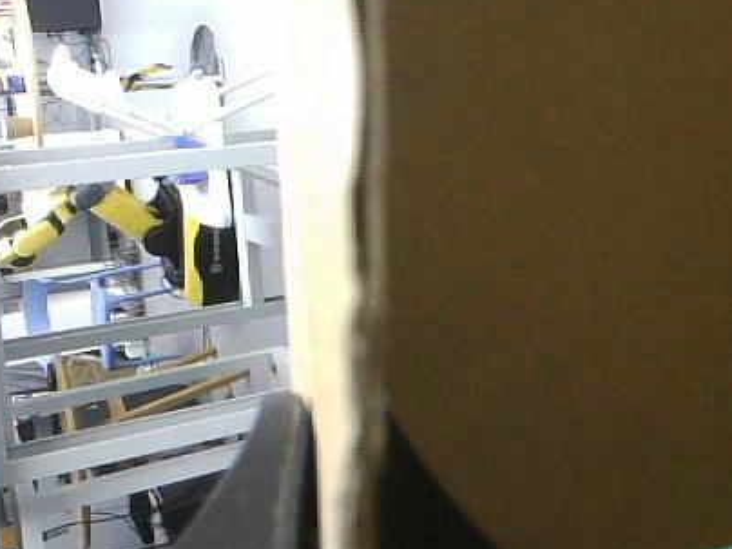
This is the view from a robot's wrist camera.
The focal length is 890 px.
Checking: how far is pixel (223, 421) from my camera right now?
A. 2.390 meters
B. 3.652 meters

A.

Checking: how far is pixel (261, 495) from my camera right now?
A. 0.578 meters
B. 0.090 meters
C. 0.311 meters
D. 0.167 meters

B.

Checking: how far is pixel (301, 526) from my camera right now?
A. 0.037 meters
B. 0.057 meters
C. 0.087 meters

C.

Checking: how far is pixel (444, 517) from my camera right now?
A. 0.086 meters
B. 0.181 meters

A.

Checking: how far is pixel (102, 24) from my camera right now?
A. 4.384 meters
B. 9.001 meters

A.

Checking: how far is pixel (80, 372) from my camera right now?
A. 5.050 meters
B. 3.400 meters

B.

